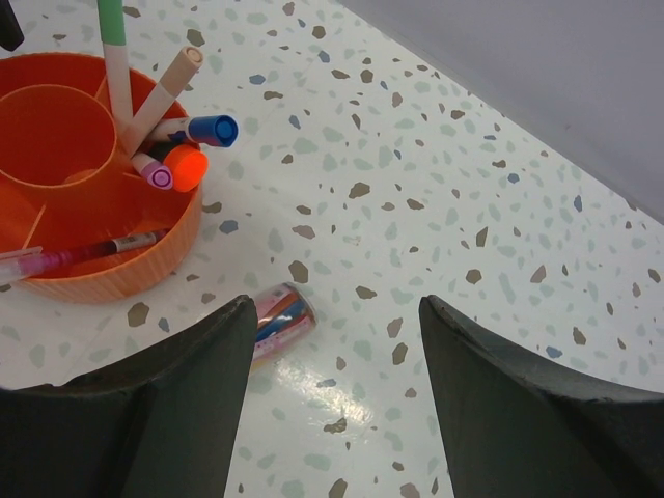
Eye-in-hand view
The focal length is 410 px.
fingertips to the orange organiser at column 73, row 191 under 9 cm? Return a boolean. Answer: False
